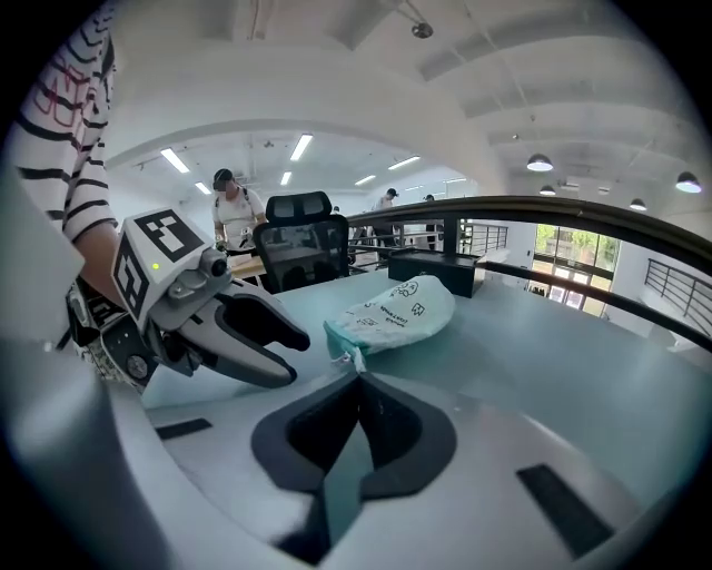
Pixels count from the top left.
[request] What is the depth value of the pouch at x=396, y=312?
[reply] 8.8 in, roughly.
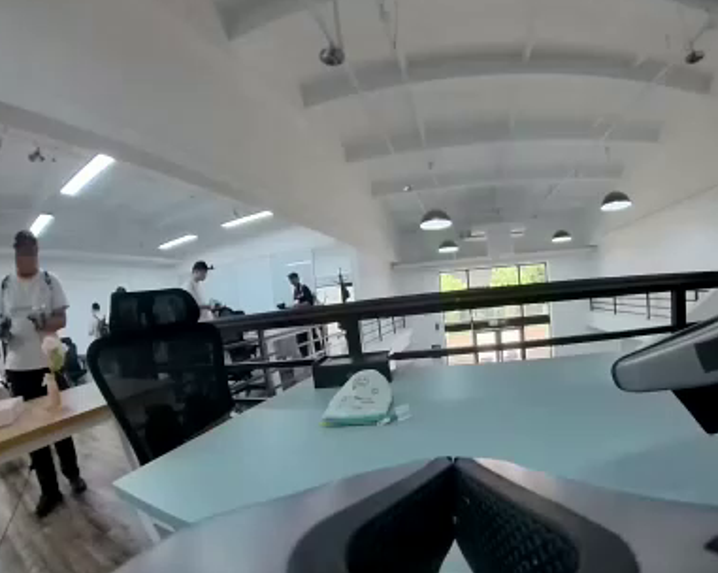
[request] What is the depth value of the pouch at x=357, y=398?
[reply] 24.5 in, roughly.
